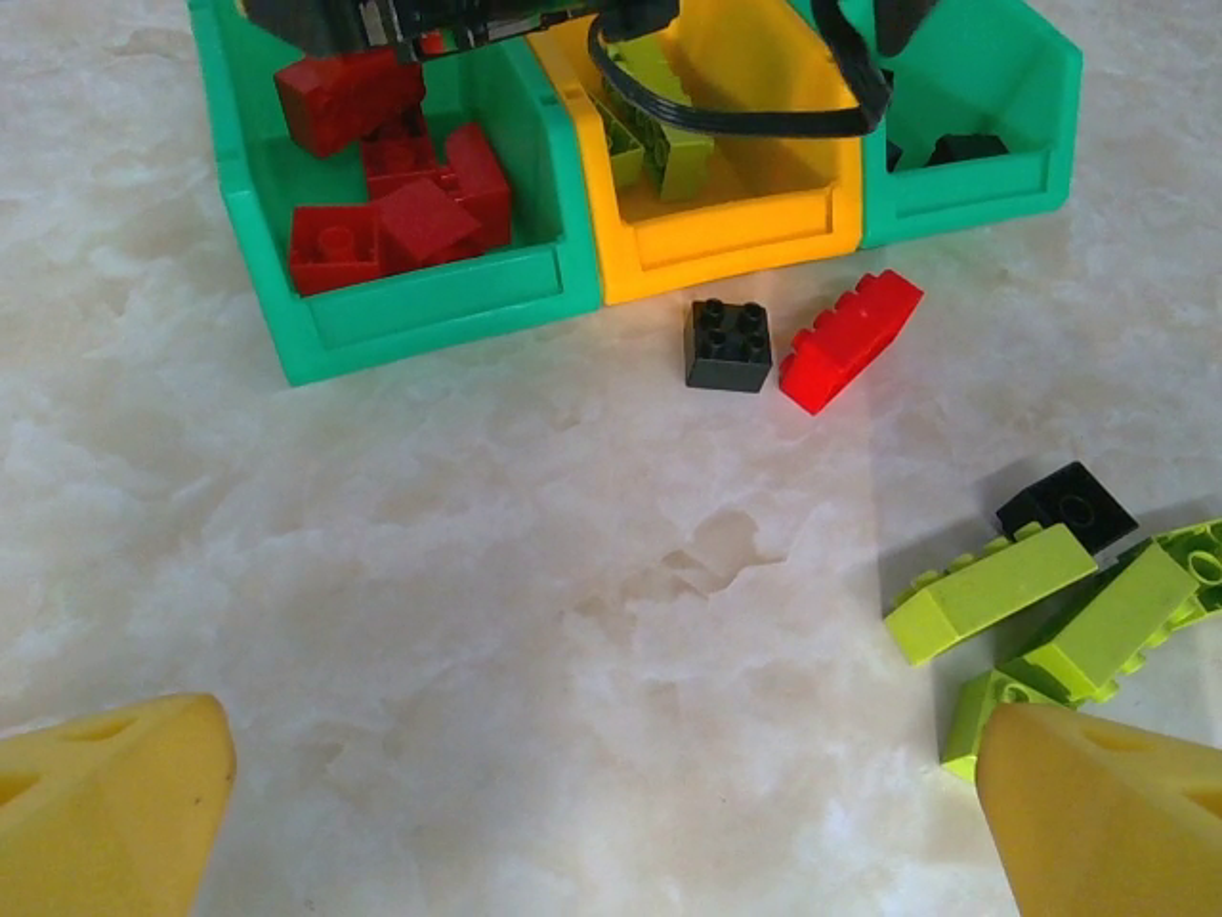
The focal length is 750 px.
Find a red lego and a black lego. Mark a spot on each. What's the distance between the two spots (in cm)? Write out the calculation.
Red lego: pixel (850, 342), depth ≈ 29.4 cm
Black lego: pixel (726, 344), depth ≈ 29.6 cm
Gap across the image ≈ 4.9 cm
Depth gap = 29.6 − 29.4 = 0.2 cm
Straight-line distance = √(gap across the image² + depth gap²) = √(4.9² + 0.2²) = 4.9 cm
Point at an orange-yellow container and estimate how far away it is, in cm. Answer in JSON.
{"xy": [736, 234], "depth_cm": 30.6}
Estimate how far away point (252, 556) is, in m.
0.257
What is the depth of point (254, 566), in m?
0.255
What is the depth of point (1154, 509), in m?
0.306
